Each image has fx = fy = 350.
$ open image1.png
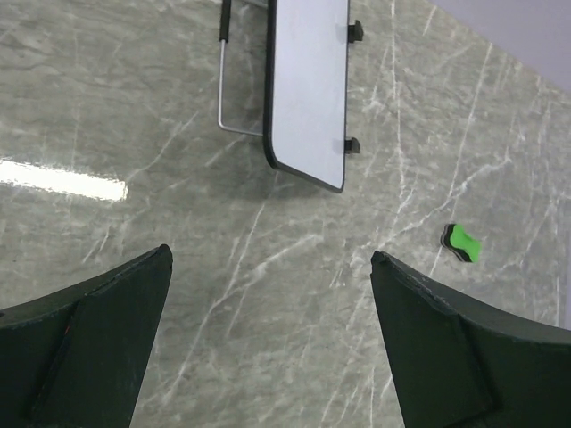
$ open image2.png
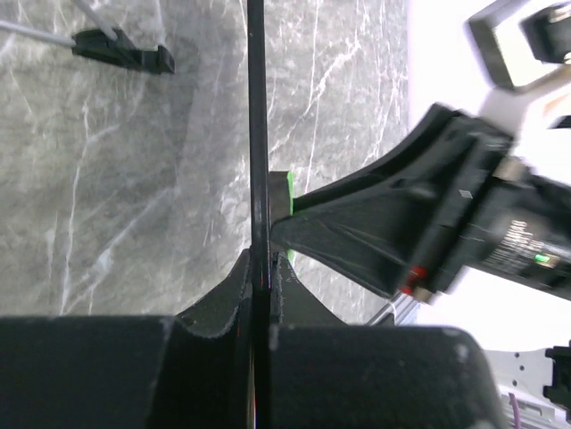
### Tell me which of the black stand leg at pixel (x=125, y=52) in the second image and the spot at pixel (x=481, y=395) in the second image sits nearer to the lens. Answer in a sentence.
The spot at pixel (x=481, y=395) in the second image sits closer.

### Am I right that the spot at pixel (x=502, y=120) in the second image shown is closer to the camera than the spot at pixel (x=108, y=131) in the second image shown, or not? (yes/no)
yes

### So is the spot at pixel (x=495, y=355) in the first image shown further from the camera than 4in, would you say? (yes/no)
no

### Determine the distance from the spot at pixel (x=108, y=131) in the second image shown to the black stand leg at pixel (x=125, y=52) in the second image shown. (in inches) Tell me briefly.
Around 2.4in, point to point.

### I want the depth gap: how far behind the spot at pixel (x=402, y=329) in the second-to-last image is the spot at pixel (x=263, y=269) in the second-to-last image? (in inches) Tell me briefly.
About 11.3in.

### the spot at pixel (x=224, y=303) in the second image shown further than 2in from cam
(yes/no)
yes

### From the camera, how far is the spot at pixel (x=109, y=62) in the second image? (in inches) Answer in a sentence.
The depth is 10.6in.

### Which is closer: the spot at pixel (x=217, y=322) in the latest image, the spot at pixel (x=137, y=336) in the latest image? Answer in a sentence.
Pretty sure it's the spot at pixel (x=137, y=336) in the latest image.

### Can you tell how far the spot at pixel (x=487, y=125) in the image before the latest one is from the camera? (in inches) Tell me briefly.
About 23.8in.

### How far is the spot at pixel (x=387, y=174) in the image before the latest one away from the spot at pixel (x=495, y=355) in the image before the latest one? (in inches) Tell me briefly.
Roughly 17.7in.

